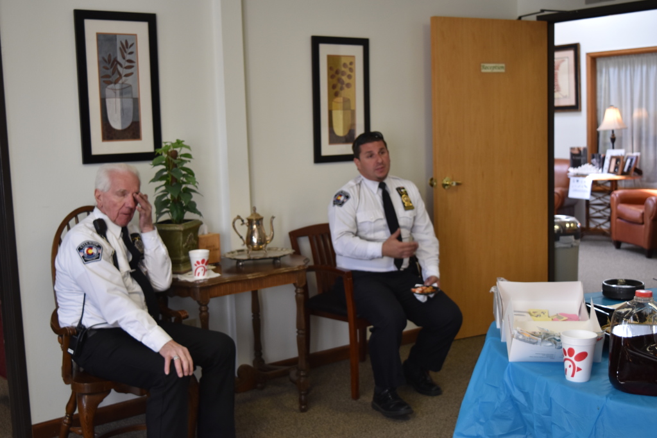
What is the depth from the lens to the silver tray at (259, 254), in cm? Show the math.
Opposite edges: (224, 256), (293, 252)
Physical span parallel to the image plane ≈ 34.8 cm
Span in the image = √((293 - 224)² + (256 - 252)²) = 69 px
Focal length ≈ 820 px
Distance = focal length × physical span / span in the image = 820 × 34.8 / 69 = 413.6 cm
